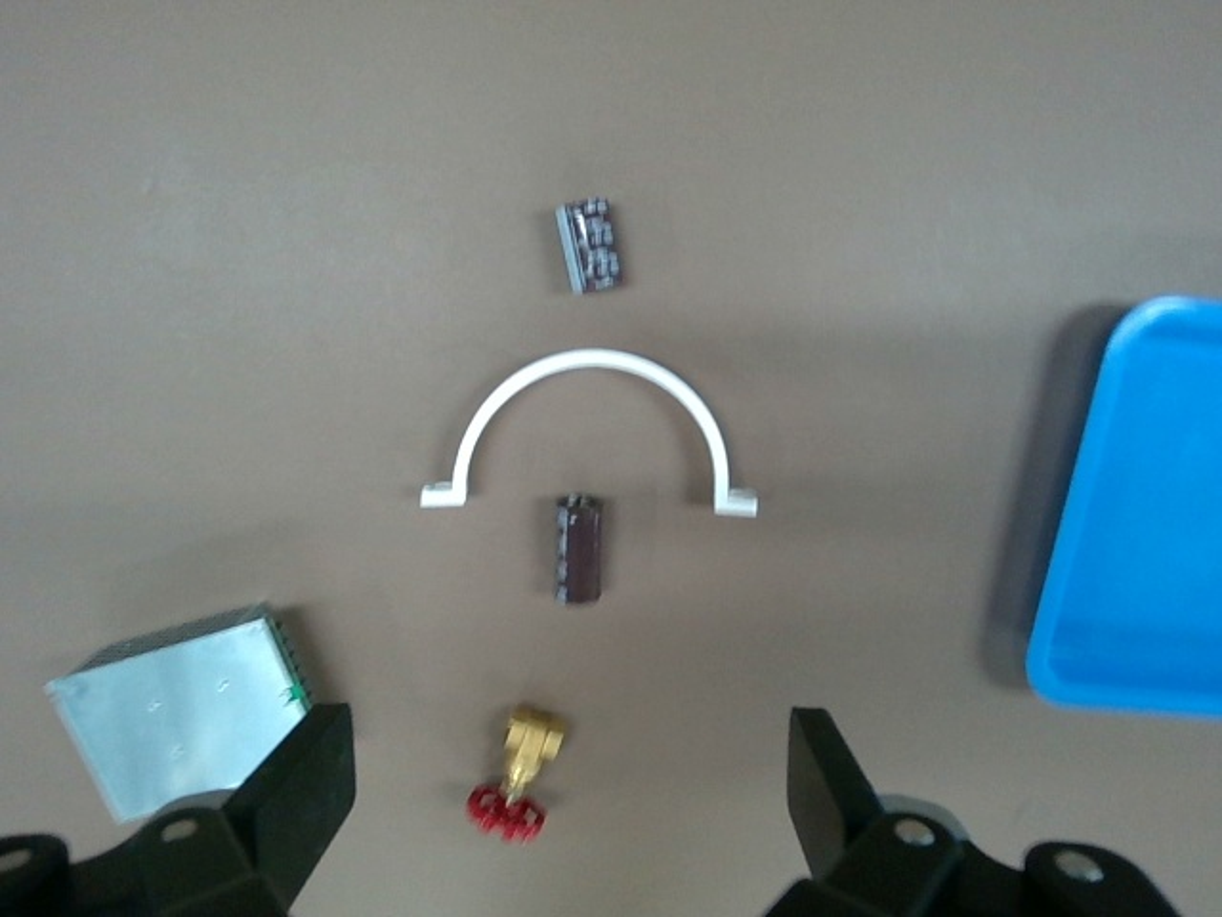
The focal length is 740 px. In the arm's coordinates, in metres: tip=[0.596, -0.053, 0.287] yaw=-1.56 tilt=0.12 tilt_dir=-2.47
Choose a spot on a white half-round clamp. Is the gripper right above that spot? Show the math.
White half-round clamp: pixel (732, 501)
Spot straight below the gripper: (563, 479)
Offset right in the picture ≈ 0.099 m
Offset up in the picture ≈ -0.012 m
Picture right, in the arm's axes = (cos(yaw), sin(yaw)) = (cos(-1.56), sin(-1.56)) = (0.011, -1.000)
Picture up, in the arm's axes = (-sin(yaw), cos(yaw)) = (1.000, 0.011)
Move = offset right × picture right + offset up × picture up = 0.099 × (0.011, -1.000) + (-0.012) × (1.000, 0.011) = (-0.011, -0.099) m
Target = tip + move = (0.596, -0.053) + (-0.011, -0.099) = (0.585, -0.152) m
Length of the move = √((-0.011)² + (-0.099)²) = 0.100 m
Lined up (within 0.02 m)? 0.100 ≥ 0.02, so no
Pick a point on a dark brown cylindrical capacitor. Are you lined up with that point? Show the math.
Dark brown cylindrical capacitor: pixel (579, 511)
Spot straight below the gripper: (563, 479)
Offset right in the picture ≈ 0.009 m
Offset up in the picture ≈ -0.014 m
Picture right, in the arm's axes = (cos(yaw), sin(yaw)) = (cos(-1.56), sin(-1.56)) = (0.011, -1.000)
Picture up, in the arm's axes = (-sin(yaw), cos(yaw)) = (1.000, 0.011)
Move = offset right × picture right + offset up × picture up = 0.009 × (0.011, -1.000) + (-0.014) × (1.000, 0.011) = (-0.014, -0.009) m
Target = tip + move = (0.596, -0.053) + (-0.014, -0.009) = (0.582, -0.062) m
Length of the move = √((-0.014)² + (-0.009)²) = 0.017 m
Lined up (within 0.02 m)? 0.017 < 0.02, so yes
